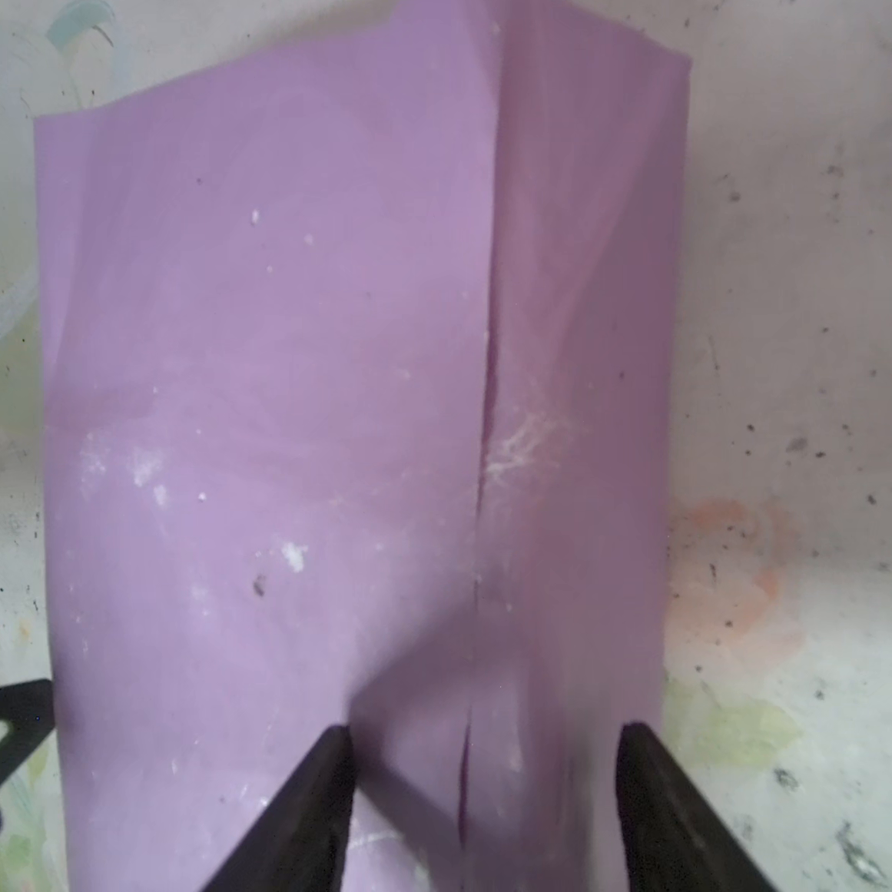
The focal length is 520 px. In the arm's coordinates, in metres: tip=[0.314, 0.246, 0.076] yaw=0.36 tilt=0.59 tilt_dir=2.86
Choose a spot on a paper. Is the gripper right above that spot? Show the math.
Paper: pixel (359, 237)
Where the gripper would land: (480, 755)
Error right in the picture ≈ -0.017 m
Error up in the picture ≈ 0.085 m
Picture right, in the arm's axes = (cos(yaw), sin(yaw)) = (cos(0.36), sin(0.36)) = (0.936, 0.352)
Picture up, in the arm's axes = (-sin(yaw), cos(yaw)) = (-0.352, 0.936)
Move = error right · picture right + error up · picture up = -0.017 · (0.936, 0.352) + 0.085 · (-0.352, 0.936) = (-0.046, 0.074) m
New position = tip + move = (0.314, 0.246) + (-0.046, 0.074) = (0.268, 0.320) m
Distance to move = √((-0.046)² + 0.074²) = 0.087 m
Lined up (within 0.02 m)? 0.087 ≥ 0.02, so no
